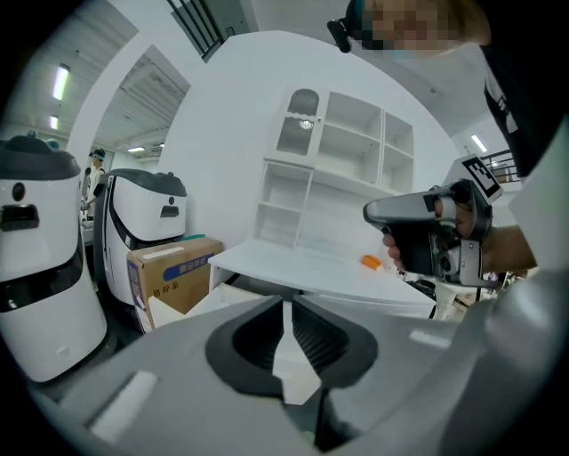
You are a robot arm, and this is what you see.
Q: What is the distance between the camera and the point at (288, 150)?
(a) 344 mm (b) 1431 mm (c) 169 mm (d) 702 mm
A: d
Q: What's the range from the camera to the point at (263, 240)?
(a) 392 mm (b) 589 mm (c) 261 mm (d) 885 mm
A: d
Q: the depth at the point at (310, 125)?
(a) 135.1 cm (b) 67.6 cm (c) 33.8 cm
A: b
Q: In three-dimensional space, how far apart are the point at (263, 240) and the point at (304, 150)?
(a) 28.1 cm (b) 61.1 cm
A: b
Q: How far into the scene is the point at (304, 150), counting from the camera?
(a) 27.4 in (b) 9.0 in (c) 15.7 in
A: a
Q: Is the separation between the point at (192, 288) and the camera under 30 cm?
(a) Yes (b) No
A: b
